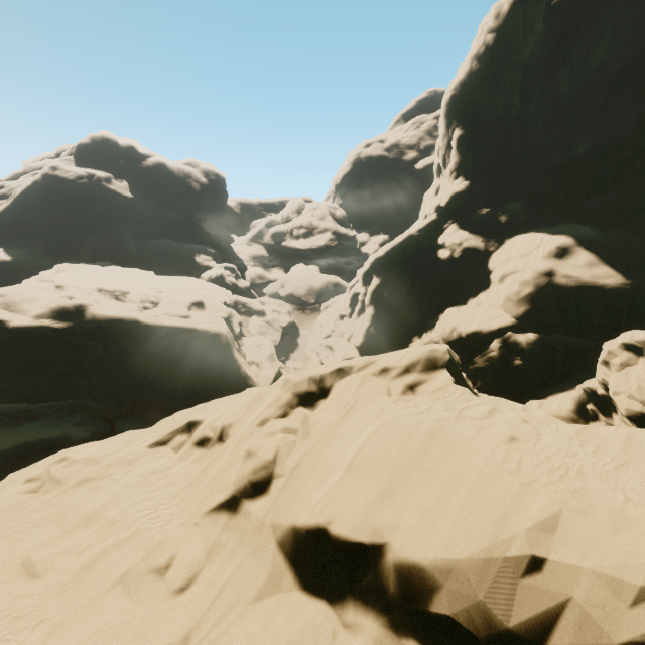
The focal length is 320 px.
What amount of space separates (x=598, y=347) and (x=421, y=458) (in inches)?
1015

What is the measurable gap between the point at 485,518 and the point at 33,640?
9.49 m

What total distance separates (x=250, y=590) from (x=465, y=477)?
5216 millimetres

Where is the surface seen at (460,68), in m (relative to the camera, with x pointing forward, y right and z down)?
(36.78, 15.69, -29.02)

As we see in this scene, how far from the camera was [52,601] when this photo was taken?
7.39 metres

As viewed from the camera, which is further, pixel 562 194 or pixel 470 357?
pixel 562 194

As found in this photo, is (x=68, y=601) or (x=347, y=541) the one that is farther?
(x=68, y=601)

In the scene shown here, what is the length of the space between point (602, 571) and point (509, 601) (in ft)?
4.42

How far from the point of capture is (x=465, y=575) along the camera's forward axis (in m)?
5.17

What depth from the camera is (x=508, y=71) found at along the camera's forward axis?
106ft

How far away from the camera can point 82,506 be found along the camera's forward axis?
941cm

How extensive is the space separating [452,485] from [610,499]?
2.40 metres

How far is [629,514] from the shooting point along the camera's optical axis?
16.2 feet

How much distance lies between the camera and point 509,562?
5012mm

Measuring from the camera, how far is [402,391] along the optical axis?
10.3 metres

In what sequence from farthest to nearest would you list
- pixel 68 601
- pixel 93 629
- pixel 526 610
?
pixel 68 601 > pixel 93 629 > pixel 526 610

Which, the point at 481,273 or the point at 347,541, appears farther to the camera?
the point at 481,273

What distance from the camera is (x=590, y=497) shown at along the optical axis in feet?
17.4

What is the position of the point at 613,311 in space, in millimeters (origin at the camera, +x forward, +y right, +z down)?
(24312, 21919, -798)

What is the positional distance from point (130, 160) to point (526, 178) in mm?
78381

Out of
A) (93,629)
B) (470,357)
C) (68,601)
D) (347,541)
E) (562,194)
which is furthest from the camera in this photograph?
(562,194)

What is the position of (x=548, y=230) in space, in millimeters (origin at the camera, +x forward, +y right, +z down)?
(29062, 20389, -8310)

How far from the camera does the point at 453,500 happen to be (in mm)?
6051
